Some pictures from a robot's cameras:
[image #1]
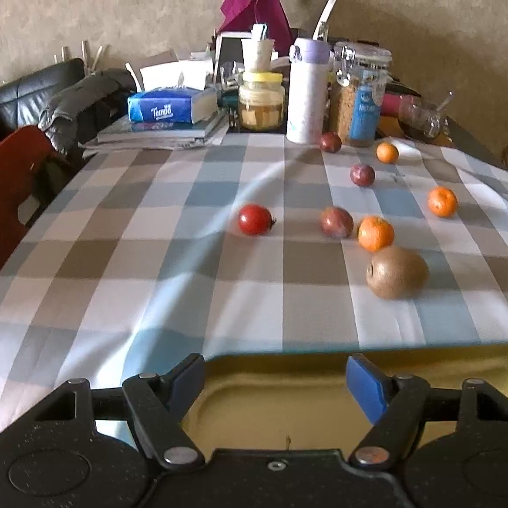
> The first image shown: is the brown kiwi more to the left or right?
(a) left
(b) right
b
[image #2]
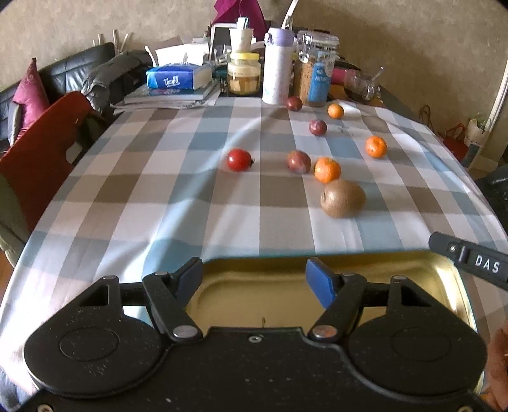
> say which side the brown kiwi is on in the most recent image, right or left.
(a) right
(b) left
a
